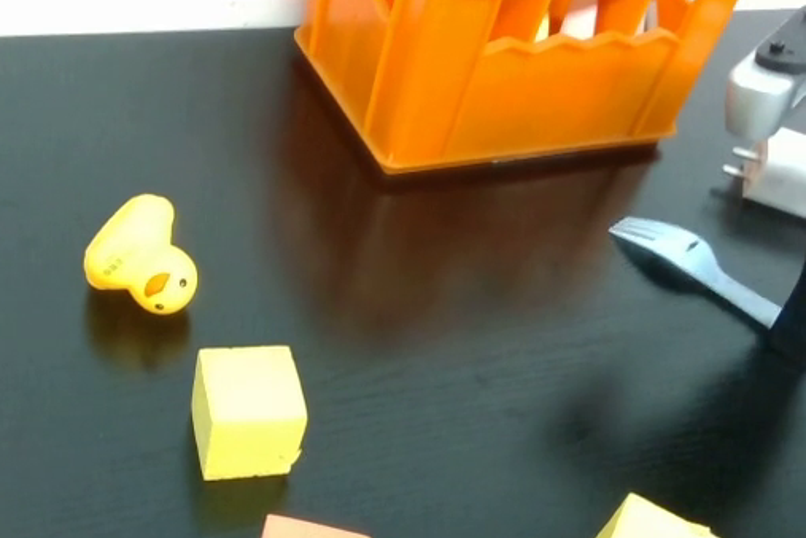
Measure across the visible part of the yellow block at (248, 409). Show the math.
Actual size ≈ 4.9 cm
Edge pixels: (244, 349), (253, 476)
Size in the image = √((253 - 244)² + (476 - 349)²) = 127 px
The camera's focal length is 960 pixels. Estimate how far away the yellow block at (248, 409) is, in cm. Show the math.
Distance from the camera = focal length × actual size / size in the image = 960 × 4.9 / 127 = 37.0 cm
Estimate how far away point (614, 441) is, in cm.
41.7
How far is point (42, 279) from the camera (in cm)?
42.4
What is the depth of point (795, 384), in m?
0.461
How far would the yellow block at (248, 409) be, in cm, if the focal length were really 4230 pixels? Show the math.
Distance from the camera = focal length × actual size / size in the image = 4230 × 4.9 / 127 = 163.2 cm
